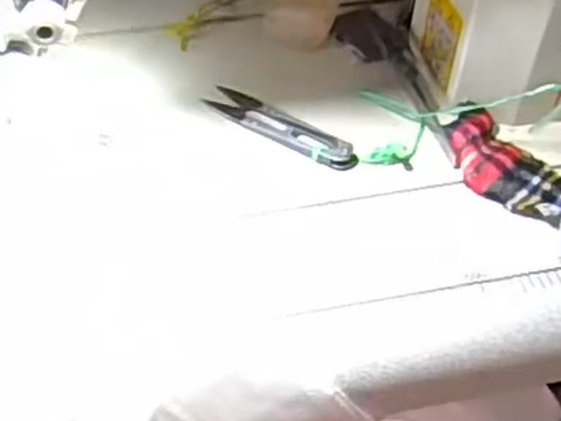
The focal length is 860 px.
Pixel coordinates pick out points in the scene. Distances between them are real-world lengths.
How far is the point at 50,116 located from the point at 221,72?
106mm

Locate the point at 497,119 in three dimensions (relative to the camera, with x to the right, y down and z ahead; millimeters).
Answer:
(126, -53, 504)

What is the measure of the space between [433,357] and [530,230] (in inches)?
3.53

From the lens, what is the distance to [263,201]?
0.46 metres

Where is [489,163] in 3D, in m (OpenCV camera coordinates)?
(0.112, -0.025, 0.469)

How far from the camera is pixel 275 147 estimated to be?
0.48 m

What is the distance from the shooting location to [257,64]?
523 millimetres

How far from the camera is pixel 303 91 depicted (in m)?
0.51

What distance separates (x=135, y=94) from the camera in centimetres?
50.2

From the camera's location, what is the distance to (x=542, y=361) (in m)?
0.41

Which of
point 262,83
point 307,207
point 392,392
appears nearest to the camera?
point 392,392

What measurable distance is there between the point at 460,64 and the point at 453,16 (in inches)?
1.05

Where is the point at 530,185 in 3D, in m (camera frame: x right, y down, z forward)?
(0.133, -0.014, 0.463)

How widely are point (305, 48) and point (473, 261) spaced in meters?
0.18

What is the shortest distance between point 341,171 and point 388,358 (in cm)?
11.2

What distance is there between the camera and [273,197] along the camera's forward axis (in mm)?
461

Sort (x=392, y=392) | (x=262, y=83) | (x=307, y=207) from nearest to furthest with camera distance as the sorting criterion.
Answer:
(x=392, y=392) → (x=307, y=207) → (x=262, y=83)

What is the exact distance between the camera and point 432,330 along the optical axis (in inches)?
16.16

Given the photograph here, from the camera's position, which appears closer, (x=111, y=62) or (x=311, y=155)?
(x=311, y=155)

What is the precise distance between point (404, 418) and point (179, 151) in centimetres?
21.5

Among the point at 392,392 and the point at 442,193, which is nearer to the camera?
the point at 392,392

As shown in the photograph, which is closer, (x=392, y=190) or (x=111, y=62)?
(x=392, y=190)

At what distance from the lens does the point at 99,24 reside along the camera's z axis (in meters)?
0.54
